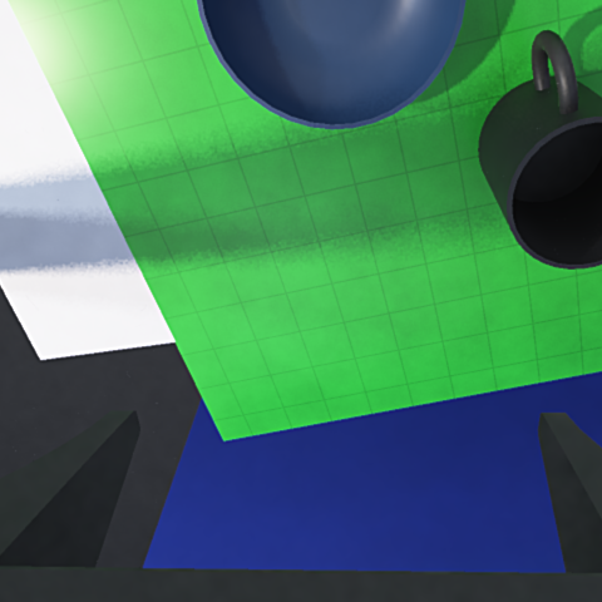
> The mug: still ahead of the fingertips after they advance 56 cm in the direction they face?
nope
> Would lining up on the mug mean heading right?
yep
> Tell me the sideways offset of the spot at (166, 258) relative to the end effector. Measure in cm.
15 cm to the left
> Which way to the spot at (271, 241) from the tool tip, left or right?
left
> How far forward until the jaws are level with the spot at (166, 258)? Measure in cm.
approx. 31 cm
